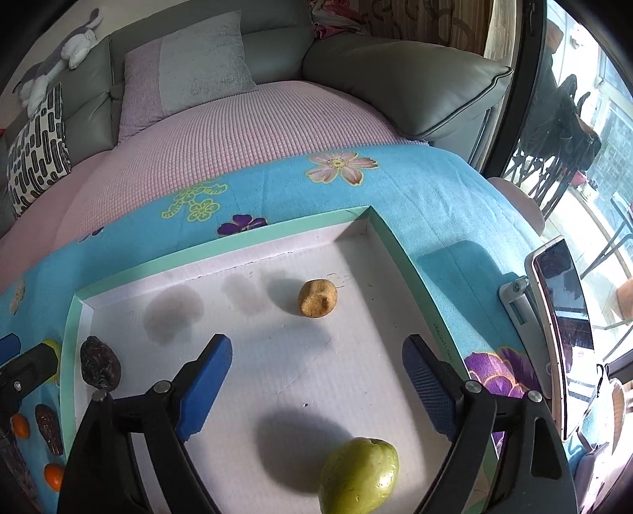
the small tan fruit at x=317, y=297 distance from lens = 152 mm.
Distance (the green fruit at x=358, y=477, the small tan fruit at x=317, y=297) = 107 mm.
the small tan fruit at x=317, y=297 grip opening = 26 mm.
